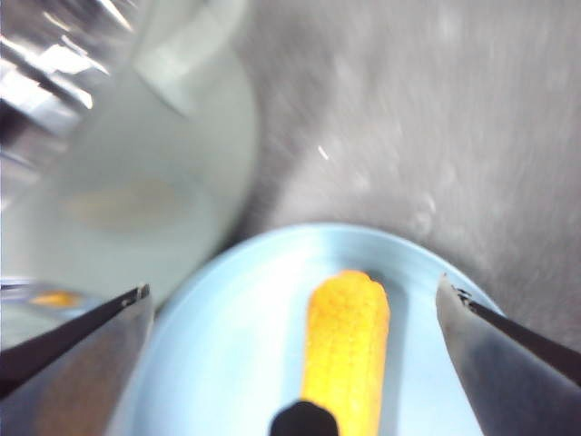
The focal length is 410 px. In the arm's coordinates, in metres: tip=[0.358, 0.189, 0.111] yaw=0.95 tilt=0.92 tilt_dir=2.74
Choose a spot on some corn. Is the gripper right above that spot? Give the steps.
Corn: pixel (348, 322)
Where the gripper would land: (332, 338)
Error right in the picture ≈ 0.008 m
Error up in the picture ≈ 0.007 m
Picture right, in the arm's axes = (cos(yaw), sin(yaw)) = (cos(0.95), sin(0.95)) = (0.582, 0.813)
Picture up, in the arm's axes = (-sin(yaw), cos(yaw)) = (-0.813, 0.582)
Move = error right · picture right + error up · picture up = 0.008 · (0.582, 0.813) + 0.007 · (-0.813, 0.582) = (-0.001, 0.011) m
Goal = tip + move = (0.358, 0.189) + (-0.001, 0.011) = (0.357, 0.200) m
Distance to move = √((-0.001)² + 0.011²) = 0.011 m
Lined up (within 0.02 m)? 0.011 < 0.02, so yes
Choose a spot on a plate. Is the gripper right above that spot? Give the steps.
Plate: pixel (221, 368)
Where the gripper would land: (332, 338)
Error right in the picture ≈ -0.071 m
Error up in the picture ≈ -0.004 m
Picture right, in the arm's axes = (cos(yaw), sin(yaw)) = (cos(0.95), sin(0.95)) = (0.582, 0.813)
Picture up, in the arm's axes = (-sin(yaw), cos(yaw)) = (-0.813, 0.582)
Move = error right · picture right + error up · picture up = -0.071 · (0.582, 0.813) + (-0.004) · (-0.813, 0.582) = (-0.038, -0.060) m
Goal = tip + move = (0.358, 0.189) + (-0.038, -0.060) = (0.320, 0.129) m
Distance to move = √((-0.038)² + (-0.060)²) = 0.071 m
Lined up (within 0.02 m)? 0.071 ≥ 0.02, so no
